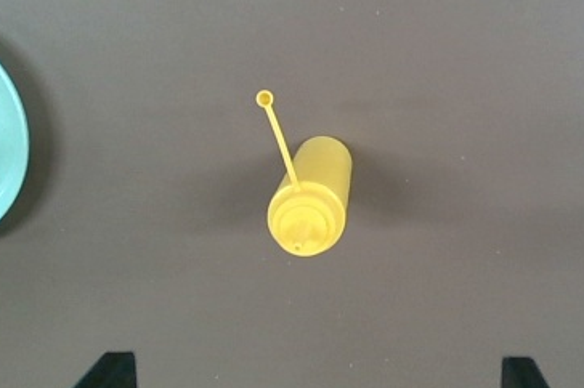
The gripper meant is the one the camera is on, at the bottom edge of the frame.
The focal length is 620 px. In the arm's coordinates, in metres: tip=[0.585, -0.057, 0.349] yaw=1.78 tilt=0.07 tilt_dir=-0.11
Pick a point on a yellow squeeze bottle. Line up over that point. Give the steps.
Yellow squeeze bottle: at (308, 201)
Where the gripper would land: (356, 140)
Gap right in the picture ~ -0.025 m
Gap up in the picture ~ -0.010 m
Picture right, in the arm's axes = (cos(yaw), sin(yaw)) = (cos(1.78), sin(1.78)) = (-0.208, 0.978)
Picture up, in the arm's axes = (-sin(yaw), cos(yaw)) = (-0.978, -0.208)
Move = gap right * picture right + gap up * picture up = -0.025 * (-0.208, 0.978) + (-0.010) * (-0.978, -0.208) = (0.015, -0.022) m
Target = tip + move = (0.585, -0.057) + (0.015, -0.022) = (0.600, -0.079) m
Distance to move = sqrt(0.015**2 + (-0.022)**2) = 0.027 m
Lined up already (within 0.02 m)? 0.027 >= 0.02, so no
